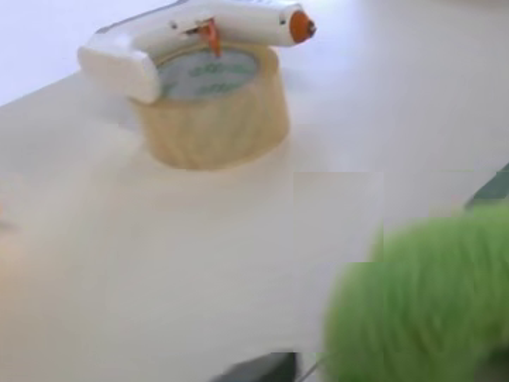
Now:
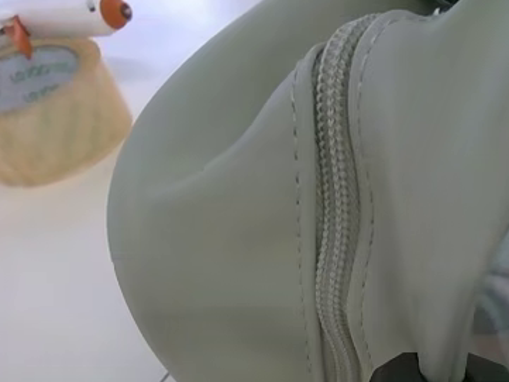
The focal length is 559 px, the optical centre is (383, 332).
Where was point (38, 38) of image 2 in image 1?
[226, 41]
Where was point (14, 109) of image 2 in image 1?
[198, 99]
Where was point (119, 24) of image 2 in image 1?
[301, 39]
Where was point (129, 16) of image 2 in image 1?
[312, 32]
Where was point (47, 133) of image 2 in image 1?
[220, 125]
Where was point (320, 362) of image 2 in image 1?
out of view
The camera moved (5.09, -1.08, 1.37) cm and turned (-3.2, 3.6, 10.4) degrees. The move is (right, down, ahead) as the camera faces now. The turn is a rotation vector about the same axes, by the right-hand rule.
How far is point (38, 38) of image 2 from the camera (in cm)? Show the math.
In image 1: (226, 41)
Lens distortion: too large to triangulate
Estimated depth ≈ 35.3 cm
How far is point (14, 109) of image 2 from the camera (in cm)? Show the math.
In image 1: (198, 99)
Lens distortion: too large to triangulate
Estimated depth ≈ 32.7 cm
